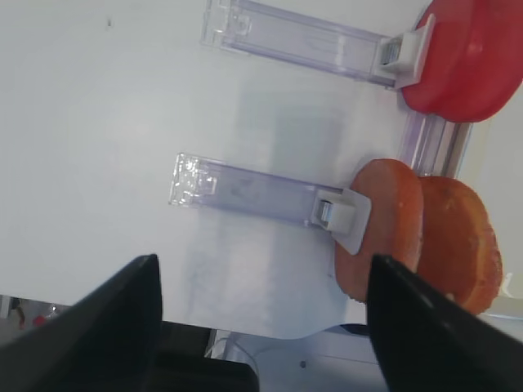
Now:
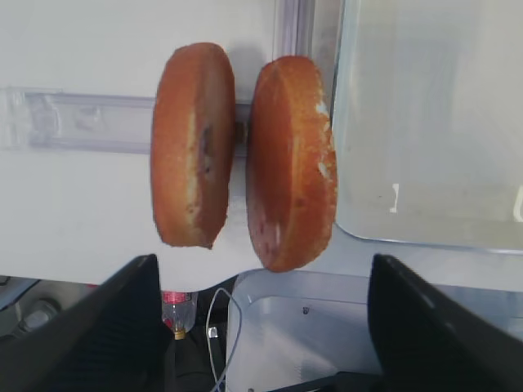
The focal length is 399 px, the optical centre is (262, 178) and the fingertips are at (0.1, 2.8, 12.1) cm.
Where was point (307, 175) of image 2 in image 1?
[486, 265]
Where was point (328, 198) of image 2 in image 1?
[497, 281]
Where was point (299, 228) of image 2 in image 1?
[479, 299]
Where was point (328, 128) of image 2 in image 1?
[493, 234]
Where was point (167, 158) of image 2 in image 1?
[407, 243]
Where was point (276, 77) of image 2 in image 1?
[448, 194]
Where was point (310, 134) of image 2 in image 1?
[487, 238]
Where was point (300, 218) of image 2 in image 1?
[479, 293]
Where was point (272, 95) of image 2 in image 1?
[440, 205]
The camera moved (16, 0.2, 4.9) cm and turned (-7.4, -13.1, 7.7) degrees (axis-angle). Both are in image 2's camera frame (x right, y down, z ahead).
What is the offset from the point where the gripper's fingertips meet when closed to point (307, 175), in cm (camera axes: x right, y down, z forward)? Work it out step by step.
In image 1: (486, 265)
Lens distortion: small
With the camera's turn undone = (486, 265) rotated by (7.4, 13.1, -7.7) degrees = (629, 181)
Parallax in x = 629 - 307 = 322 px
Pixels from centre = 629 - 262 = 367 px
Depth = (focal length · move right - pixels from centre · move ahead) / parallax = (399 · 16 - 367 · 4.9) / 322 = (6384 - 1798.3) / 322 = 4585.7 / 322 = 14.2 cm
Right of the camera = (x - centre x) · depth / focal length = (307 - 262) · 14.2 / 399 = 1.6 cm
Down from the camera = (y - centre y) · depth / focal length = (175 - 178) · 14.2 / 399 = -0.1 cm
From the fingertips = (right, down, depth) - fingertips = (1.6, -0.1, 14.2) - (0.1, 2.8, 12.1) = (1.5, -2.9, 2.1) cm
Between the fingers? no
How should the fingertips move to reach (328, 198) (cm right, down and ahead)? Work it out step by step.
In image 1: (497, 281)
Lens distortion: small
With the camera's turn undone = (497, 281) rotated by (7.4, 13.1, -7.7) degrees = (645, 197)
Parallax in x = 645 - 328 = 317 px
Pixels from centre = 645 - 262 = 383 px
Depth = (focal length · move right - pixels from centre · move ahead) / parallax = (399 · 16 - 383 · 4.9) / 317 = (6384 - 1876.7) / 317 = 4507.3 / 317 = 14.2 cm
Right of the camera = (x - centre x) · depth / focal length = (328 - 262) · 14.2 / 399 = 2.3 cm
Down from the camera = (y - centre y) · depth / focal length = (198 - 178) · 14.2 / 399 = 0.7 cm
From the fingertips = (right, down, depth) - fingertips = (2.3, 0.7, 14.2) - (0.1, 2.8, 12.1) = (2.2, -2.1, 2.1) cm
Between the fingers? no
